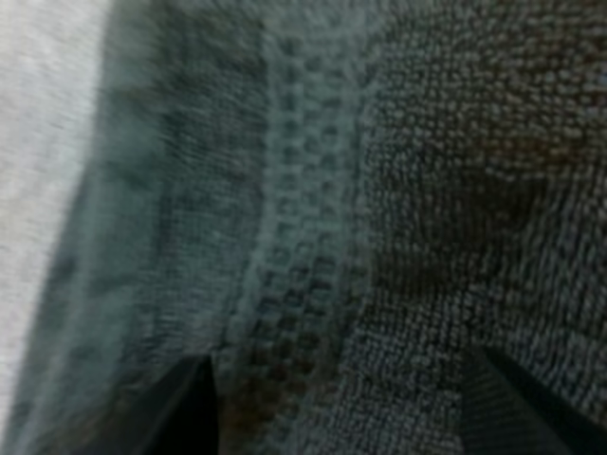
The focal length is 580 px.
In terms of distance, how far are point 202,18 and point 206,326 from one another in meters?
0.07

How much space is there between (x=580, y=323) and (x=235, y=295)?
2.99 inches

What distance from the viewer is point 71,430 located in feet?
0.52

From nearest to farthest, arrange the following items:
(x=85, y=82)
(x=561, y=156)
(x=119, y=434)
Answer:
(x=119, y=434)
(x=561, y=156)
(x=85, y=82)

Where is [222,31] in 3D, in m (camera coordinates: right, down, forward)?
(-0.020, -0.047, 0.134)

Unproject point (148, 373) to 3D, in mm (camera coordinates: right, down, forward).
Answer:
(-42, 35, 150)

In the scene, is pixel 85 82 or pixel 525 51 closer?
pixel 525 51

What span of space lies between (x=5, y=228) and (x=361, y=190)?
10.7cm

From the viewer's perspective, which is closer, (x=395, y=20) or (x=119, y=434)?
(x=119, y=434)

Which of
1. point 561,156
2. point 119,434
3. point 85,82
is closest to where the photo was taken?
point 119,434

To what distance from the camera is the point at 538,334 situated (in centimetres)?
11.8

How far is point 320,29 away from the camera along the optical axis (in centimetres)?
12.8

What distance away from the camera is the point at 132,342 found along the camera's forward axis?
14.9 cm

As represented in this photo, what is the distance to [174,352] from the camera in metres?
0.15

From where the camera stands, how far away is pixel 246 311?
139mm

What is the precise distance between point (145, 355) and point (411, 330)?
0.07 metres

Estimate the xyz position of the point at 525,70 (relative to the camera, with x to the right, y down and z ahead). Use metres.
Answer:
(0.042, -0.033, 0.115)

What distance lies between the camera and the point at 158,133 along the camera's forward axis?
0.14 meters

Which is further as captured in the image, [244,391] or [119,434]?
[244,391]

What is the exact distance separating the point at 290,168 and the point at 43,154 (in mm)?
76

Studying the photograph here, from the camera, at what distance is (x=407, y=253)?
126 mm

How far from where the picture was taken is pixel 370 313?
0.13 metres
